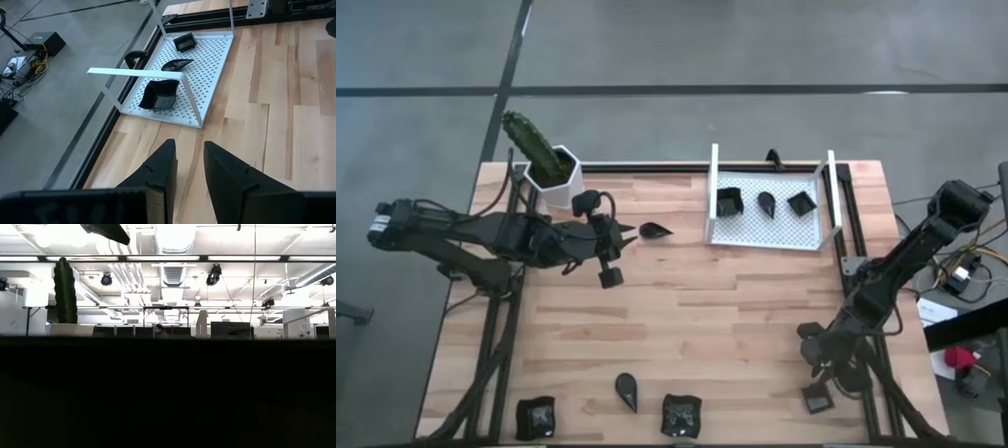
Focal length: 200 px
how far is the tray at (212, 69) off the gripper centerline, left or right?
right by 90 mm
What's the depth to the tray at (212, 69)?
523 mm
